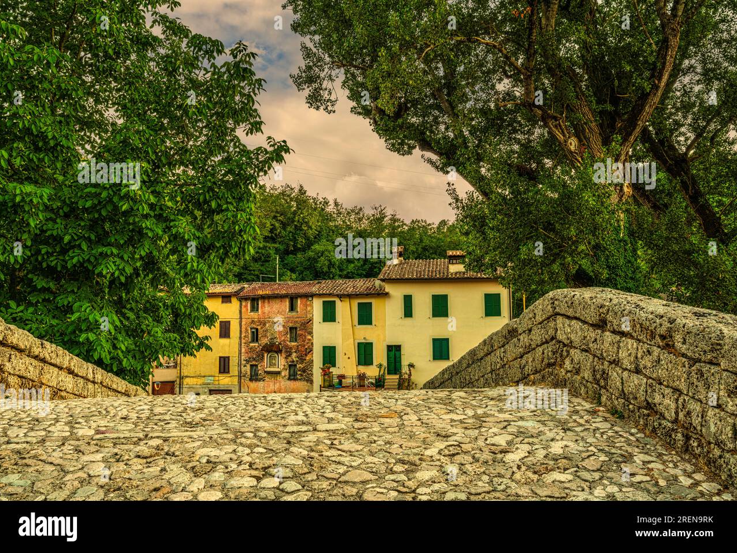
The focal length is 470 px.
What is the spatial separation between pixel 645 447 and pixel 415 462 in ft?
6.14

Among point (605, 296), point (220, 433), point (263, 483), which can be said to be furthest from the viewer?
point (605, 296)

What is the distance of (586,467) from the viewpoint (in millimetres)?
3499

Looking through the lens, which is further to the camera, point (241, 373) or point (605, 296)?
point (241, 373)

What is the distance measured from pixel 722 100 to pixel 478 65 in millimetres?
6335

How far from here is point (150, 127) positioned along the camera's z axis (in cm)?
848

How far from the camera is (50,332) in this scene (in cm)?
751

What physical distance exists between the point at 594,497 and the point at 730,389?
3.82 ft

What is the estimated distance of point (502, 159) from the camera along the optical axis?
12.5 m

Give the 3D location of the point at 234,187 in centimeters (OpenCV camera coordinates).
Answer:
(-245, -162, 862)

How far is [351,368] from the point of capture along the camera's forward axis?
2734 cm

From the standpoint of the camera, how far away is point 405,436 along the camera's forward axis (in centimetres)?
424

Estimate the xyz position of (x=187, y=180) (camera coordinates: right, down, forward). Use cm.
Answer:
(-345, -183, 903)

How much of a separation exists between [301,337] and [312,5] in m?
18.5

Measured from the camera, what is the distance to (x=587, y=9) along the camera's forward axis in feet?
40.7

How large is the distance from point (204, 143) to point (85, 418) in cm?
643

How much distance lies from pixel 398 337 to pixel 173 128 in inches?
740

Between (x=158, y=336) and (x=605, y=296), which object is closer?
(x=605, y=296)

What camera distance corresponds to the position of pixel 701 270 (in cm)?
1028

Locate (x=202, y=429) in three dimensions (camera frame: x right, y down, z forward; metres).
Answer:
(-1.56, 1.44, 4.45)

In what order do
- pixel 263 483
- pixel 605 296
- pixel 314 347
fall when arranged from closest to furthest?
pixel 263 483, pixel 605 296, pixel 314 347

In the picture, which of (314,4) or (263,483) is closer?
(263,483)

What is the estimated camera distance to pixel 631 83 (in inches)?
475
